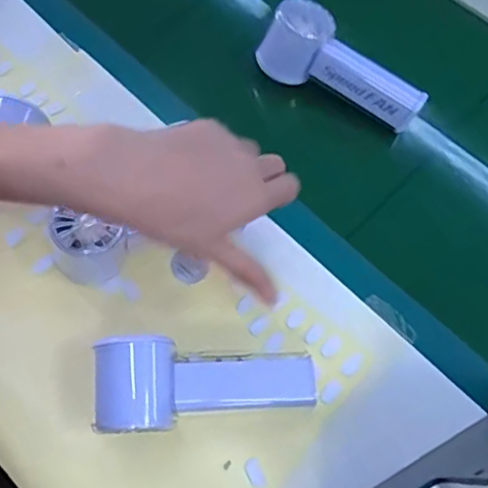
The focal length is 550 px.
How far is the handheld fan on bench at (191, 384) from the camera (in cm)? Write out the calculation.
Edge pixels: (95, 386), (315, 375)
Physical size ≈ 15.0 cm
Apparent size = √((315 - 95)² + (386 - 375)²) = 220 px
Distance = focal length × physical size / apparent size = 550 × 15.0 / 220 = 37.5 cm
